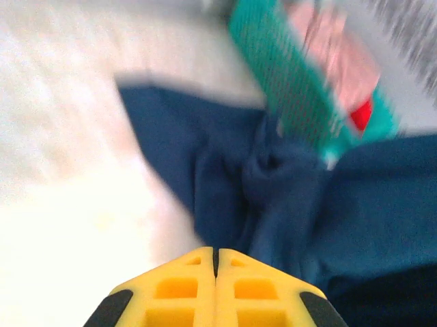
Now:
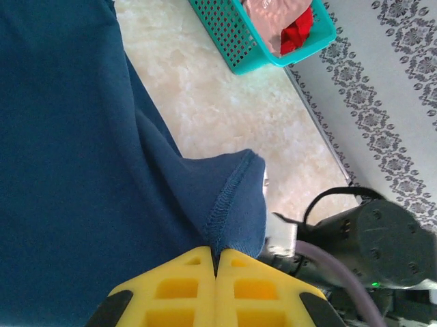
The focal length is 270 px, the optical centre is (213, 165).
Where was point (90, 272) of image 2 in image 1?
out of view
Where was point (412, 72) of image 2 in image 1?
out of view
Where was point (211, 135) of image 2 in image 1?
hidden
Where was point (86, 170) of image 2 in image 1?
hidden
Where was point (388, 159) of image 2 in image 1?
out of view
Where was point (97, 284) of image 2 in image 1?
out of view
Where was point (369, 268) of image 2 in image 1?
moved
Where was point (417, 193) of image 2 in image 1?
out of view
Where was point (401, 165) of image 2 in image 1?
out of view
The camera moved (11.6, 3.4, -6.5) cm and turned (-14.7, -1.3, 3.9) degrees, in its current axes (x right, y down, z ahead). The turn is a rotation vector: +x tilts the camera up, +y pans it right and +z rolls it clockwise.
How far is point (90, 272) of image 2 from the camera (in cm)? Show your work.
In image 1: out of view, so can't triangulate
Depth ~ 22.2 cm
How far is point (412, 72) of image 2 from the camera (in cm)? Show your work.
In image 1: out of view, so can't triangulate
Depth ~ 51.6 cm
